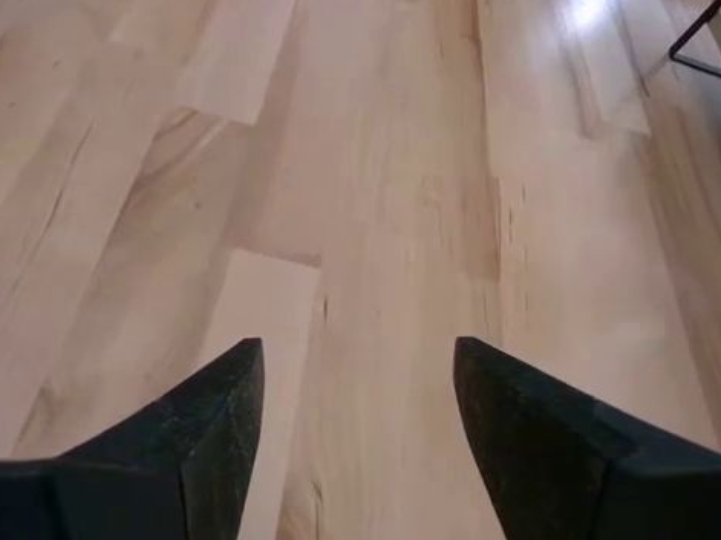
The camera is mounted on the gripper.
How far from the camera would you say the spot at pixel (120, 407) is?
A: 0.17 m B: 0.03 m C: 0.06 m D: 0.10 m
A
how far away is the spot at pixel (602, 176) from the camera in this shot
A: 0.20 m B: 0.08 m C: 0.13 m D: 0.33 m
D
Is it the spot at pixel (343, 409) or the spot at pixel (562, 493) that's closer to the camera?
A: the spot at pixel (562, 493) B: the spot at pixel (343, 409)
A
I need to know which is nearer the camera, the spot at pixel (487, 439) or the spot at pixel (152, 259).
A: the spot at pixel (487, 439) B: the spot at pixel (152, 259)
A
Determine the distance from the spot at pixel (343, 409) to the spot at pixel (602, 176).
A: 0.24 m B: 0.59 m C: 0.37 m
A
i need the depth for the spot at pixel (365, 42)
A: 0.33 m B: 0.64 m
A
